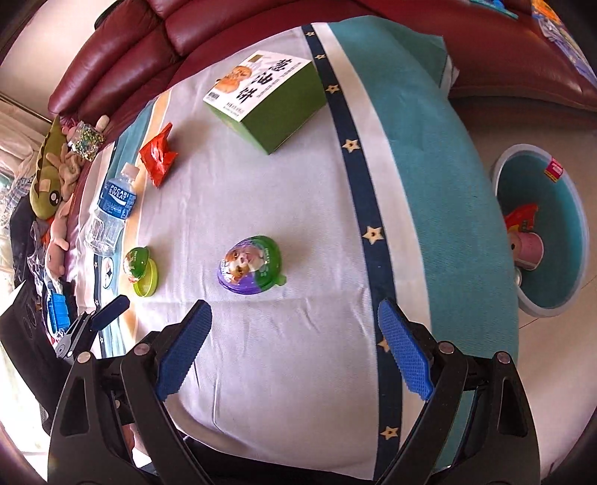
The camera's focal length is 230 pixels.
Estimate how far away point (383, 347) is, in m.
0.16
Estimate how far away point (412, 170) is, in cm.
17.5
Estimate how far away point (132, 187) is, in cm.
29.6
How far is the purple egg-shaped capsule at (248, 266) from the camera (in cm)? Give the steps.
True span ~ 4.8 cm
Opposite edges: (243, 240), (255, 294)
Span in pixels = sqrt((255 - 243)**2 + (294 - 240)**2) = 55 px
Distance = focal length * true span / span in pixels = 230 * 4.8 / 55 = 20.1 cm
